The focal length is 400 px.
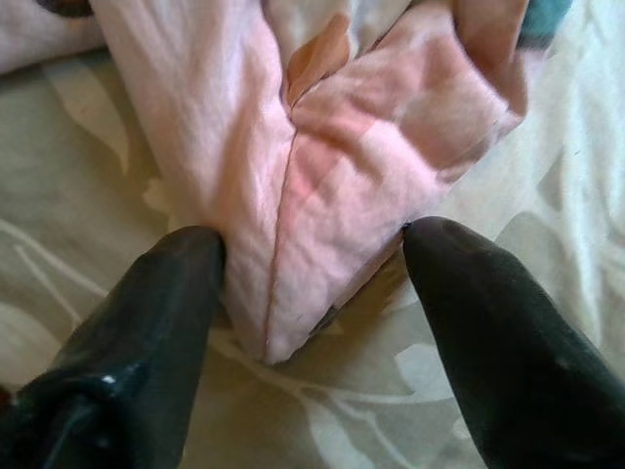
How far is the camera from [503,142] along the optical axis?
116 mm

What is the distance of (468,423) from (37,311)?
116mm

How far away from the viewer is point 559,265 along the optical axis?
0.387 feet

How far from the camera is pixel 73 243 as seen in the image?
0.107 m

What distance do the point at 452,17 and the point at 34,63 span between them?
0.107 meters

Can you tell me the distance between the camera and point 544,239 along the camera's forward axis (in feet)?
0.387

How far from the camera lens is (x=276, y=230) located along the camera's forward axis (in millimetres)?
91

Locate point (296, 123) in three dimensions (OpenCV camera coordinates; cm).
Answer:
(-0.3, -2.6, 9.5)

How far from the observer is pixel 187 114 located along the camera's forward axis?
0.089 m

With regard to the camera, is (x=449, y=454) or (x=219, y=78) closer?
(x=219, y=78)

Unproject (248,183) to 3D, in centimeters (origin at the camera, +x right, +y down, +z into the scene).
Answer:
(-1.3, -1.1, 9.0)

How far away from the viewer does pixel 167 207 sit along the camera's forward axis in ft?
0.339

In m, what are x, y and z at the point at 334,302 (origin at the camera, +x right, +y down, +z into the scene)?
(0.007, 0.018, 0.100)

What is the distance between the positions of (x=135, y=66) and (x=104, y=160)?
2.8cm

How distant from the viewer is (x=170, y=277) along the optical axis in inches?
2.82

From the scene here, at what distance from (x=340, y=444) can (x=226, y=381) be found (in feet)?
0.122

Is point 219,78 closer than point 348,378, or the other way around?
point 219,78

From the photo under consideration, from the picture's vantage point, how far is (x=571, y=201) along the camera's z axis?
121 millimetres

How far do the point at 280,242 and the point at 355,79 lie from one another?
1.74 inches

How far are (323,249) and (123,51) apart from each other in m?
0.065
